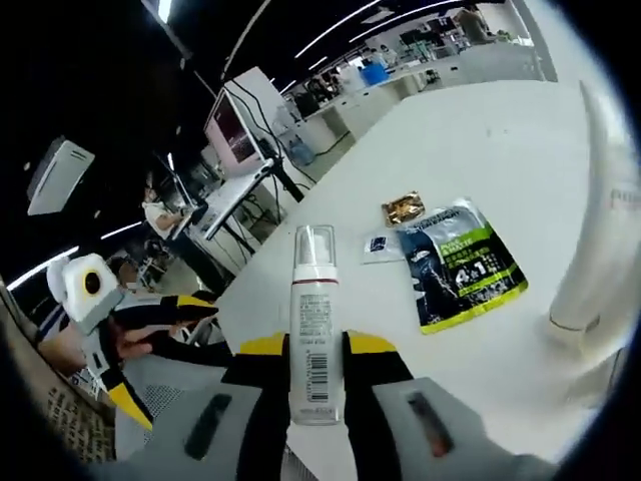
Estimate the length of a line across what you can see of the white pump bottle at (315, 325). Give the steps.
True size ≈ 2.2 cm
Opposite edges: (289, 325), (333, 325)
Apparent size = 333 - 289 = 44 px
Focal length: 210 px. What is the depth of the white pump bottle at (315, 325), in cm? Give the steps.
Depth = focal length · true size / apparent size = 210 · 2.2 / 44 = 10.5 cm
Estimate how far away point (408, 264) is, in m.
0.23
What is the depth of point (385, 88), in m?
1.94
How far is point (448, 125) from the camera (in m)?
0.39
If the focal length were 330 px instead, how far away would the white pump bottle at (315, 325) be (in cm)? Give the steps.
Depth = focal length · true size / apparent size = 330 · 2.2 / 44 = 16.5 cm
